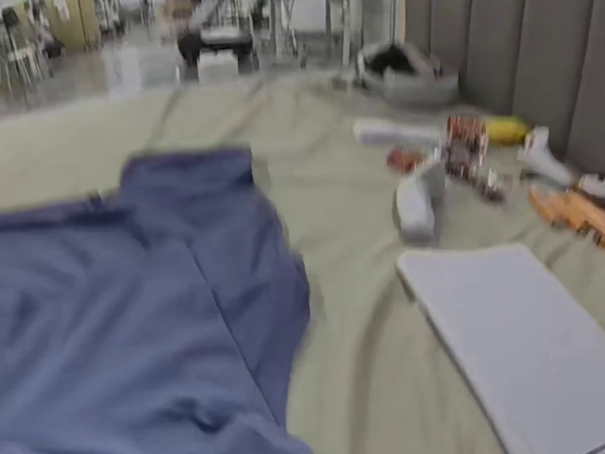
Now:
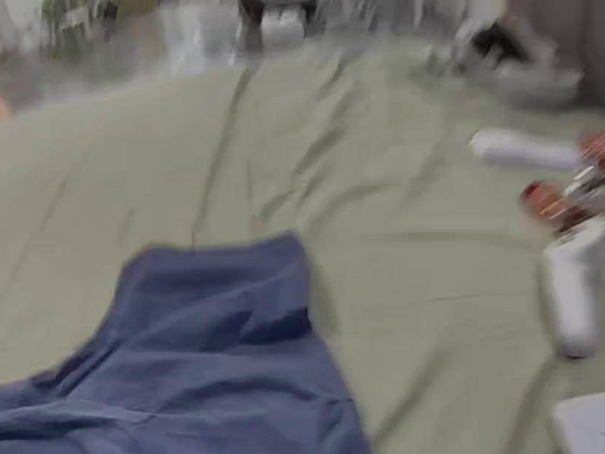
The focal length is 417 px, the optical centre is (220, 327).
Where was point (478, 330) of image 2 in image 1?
[341, 228]
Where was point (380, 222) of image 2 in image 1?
[271, 176]
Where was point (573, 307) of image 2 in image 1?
[411, 207]
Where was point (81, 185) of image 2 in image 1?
[39, 168]
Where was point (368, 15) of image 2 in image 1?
[300, 55]
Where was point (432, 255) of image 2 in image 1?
[309, 191]
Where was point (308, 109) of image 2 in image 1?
[225, 114]
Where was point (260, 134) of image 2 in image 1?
[185, 130]
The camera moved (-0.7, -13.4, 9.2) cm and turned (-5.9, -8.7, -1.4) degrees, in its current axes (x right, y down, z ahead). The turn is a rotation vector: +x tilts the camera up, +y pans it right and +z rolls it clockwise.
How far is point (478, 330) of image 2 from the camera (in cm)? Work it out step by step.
Match in image 1: (341, 228)
Lens distortion: too large to triangulate
Depth by eye ≈ 26.3 cm
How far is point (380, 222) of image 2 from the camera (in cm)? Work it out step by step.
Match in image 1: (271, 176)
Lens distortion: too large to triangulate
Depth by eye ≈ 35.4 cm
